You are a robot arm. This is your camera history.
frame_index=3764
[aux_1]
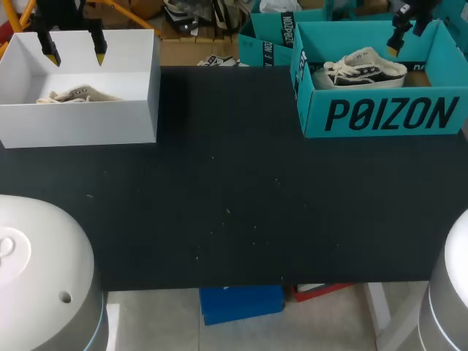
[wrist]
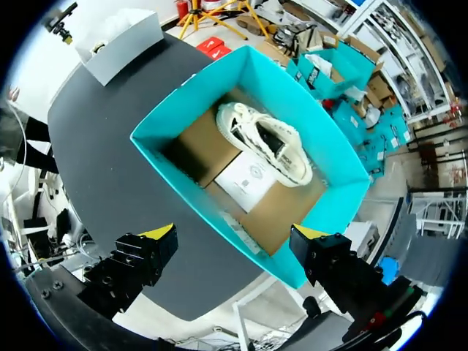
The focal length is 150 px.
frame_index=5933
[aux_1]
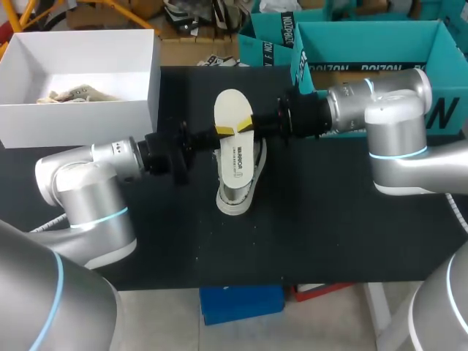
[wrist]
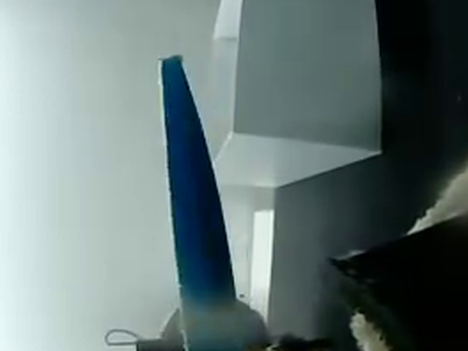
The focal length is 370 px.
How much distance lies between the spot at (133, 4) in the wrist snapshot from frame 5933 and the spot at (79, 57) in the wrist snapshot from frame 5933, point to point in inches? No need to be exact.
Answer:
13 inches or so.
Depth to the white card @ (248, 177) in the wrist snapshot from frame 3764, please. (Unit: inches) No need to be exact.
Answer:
Looks like 15 inches.
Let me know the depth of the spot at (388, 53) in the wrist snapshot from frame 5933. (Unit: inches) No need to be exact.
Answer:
Estimated at 13 inches.
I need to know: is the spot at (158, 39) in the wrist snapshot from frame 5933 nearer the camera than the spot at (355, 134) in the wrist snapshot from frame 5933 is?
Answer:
nope
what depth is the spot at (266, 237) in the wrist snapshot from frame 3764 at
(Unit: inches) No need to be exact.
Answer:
It's 14 inches away.
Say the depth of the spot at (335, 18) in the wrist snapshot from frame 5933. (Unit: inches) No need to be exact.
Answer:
Roughly 13 inches from the viewpoint.
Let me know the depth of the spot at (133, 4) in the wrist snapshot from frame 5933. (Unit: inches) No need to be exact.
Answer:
The camera is 60 inches from the spot at (133, 4) in the wrist snapshot from frame 5933.
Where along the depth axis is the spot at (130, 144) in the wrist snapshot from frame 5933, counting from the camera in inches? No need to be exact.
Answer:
59 inches.
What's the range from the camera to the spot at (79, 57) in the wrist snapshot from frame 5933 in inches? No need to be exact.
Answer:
Approximately 58 inches.
